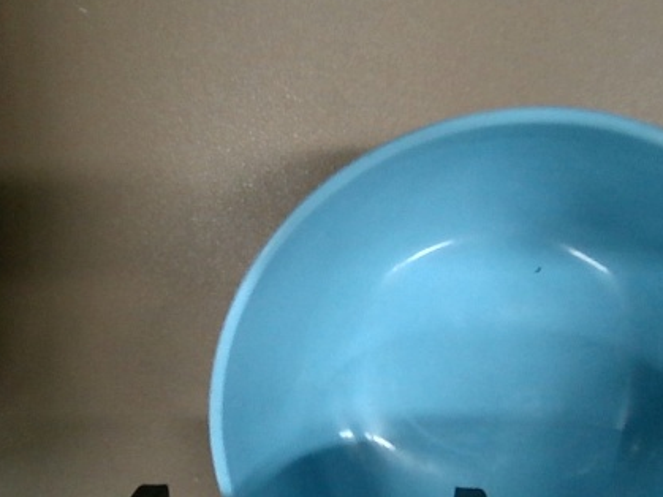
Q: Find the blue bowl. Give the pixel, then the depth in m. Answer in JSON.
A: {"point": [535, 375], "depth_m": 0.174}
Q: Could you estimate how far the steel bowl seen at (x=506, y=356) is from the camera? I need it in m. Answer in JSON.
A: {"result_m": null}
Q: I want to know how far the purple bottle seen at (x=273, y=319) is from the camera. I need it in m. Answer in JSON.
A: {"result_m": null}
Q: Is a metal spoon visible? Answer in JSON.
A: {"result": false}
